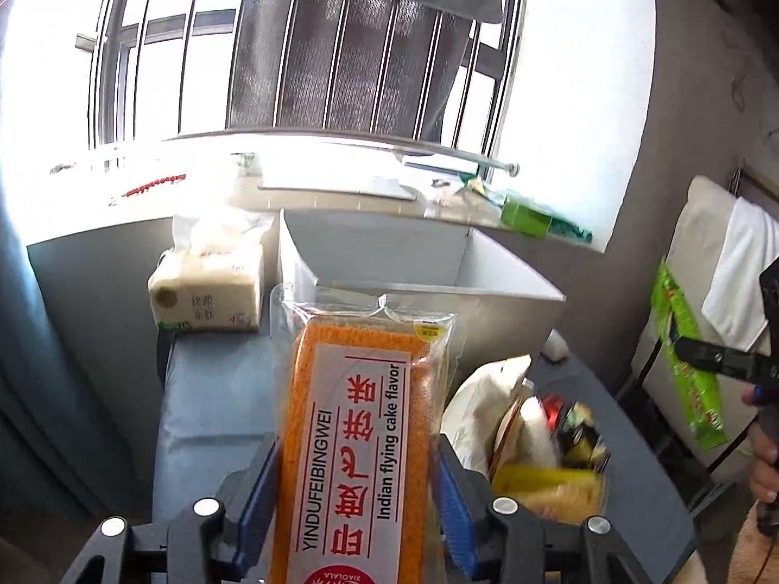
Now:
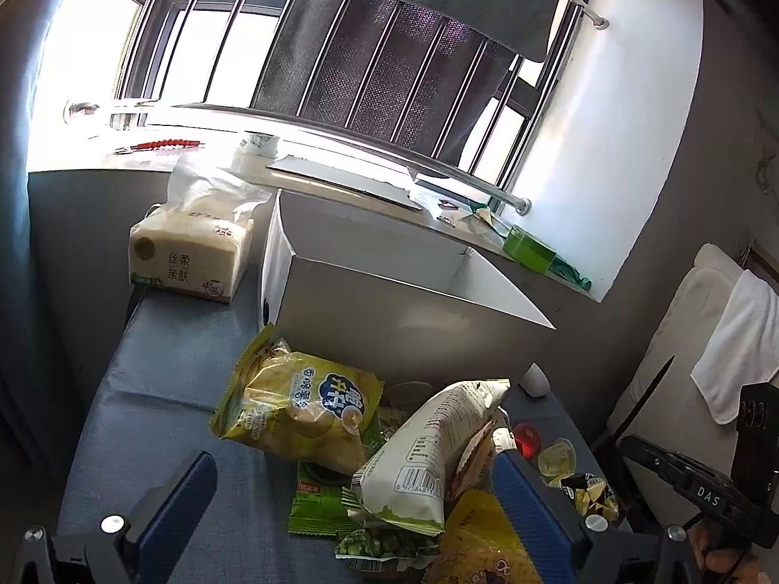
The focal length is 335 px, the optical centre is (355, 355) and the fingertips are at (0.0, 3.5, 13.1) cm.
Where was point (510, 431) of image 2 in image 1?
[538, 399]
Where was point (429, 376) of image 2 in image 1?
[457, 363]
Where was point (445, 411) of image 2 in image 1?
[477, 400]
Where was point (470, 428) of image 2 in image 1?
[500, 410]
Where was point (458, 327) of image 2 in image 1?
[477, 313]
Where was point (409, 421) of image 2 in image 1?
[447, 413]
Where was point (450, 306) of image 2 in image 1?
[467, 297]
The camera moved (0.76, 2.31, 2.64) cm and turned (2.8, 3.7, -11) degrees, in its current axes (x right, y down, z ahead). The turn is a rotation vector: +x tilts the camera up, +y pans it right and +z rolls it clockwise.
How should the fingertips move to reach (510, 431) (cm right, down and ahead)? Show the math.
Match in image 1: (538, 399)
Lens distortion: too large to triangulate
Depth: about 27.7 cm
Right of the camera: about 14.1 cm
Down from the camera: about 7.0 cm
From the fingertips = (right, down, depth) - fingertips = (14.1, 7.0, 27.7) - (0.0, 3.5, 13.1) = (14.1, 3.5, 14.6) cm
Between the fingers? no
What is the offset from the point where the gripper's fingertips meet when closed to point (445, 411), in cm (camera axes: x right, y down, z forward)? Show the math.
Match in image 1: (477, 400)
Lens distortion: too large to triangulate
Depth: about 21.3 cm
Right of the camera: about 5.9 cm
Down from the camera: about 3.7 cm
From the fingertips = (right, down, depth) - fingertips = (5.9, 3.7, 21.3) - (0.0, 3.5, 13.1) = (5.9, 0.2, 8.2) cm
Between the fingers? no
